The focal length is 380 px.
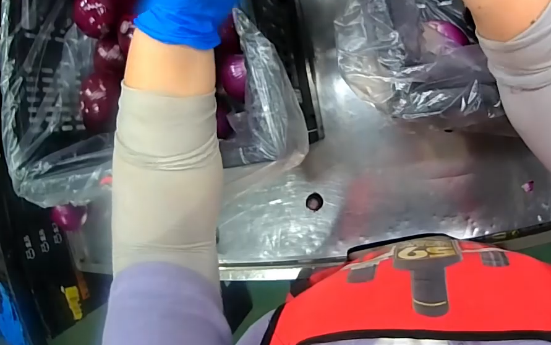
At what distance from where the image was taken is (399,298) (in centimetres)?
24.5

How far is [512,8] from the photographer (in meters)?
0.18

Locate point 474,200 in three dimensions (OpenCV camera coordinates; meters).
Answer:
(0.281, 0.046, 0.493)

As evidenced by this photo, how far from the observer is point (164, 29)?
0.794ft

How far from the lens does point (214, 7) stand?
251 mm

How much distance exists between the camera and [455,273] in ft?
0.83

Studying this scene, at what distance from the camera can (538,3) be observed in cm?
16.9

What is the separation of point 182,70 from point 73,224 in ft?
1.75

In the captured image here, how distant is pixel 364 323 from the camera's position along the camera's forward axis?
231mm

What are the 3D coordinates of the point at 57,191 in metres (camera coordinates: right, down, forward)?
(-0.266, 0.031, 0.409)

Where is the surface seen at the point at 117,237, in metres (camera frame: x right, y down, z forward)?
(-0.137, 0.059, 0.308)

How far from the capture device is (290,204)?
1.840 feet

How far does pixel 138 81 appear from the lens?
0.27m
